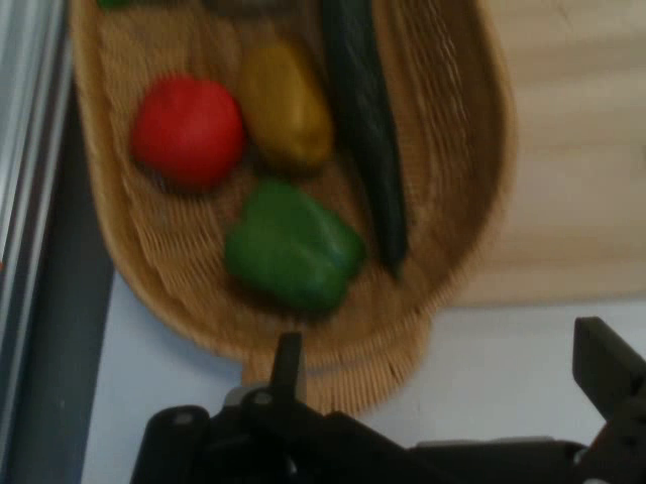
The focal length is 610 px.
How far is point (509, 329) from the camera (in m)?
0.391
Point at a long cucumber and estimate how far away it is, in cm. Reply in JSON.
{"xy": [368, 130], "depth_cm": 38.5}
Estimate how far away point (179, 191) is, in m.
0.436
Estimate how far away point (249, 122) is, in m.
0.406
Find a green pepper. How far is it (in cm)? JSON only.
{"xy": [293, 252], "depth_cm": 37.4}
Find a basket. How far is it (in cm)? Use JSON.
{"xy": [202, 322], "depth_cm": 40.3}
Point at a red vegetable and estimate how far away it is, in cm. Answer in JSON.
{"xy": [188, 128], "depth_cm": 39.5}
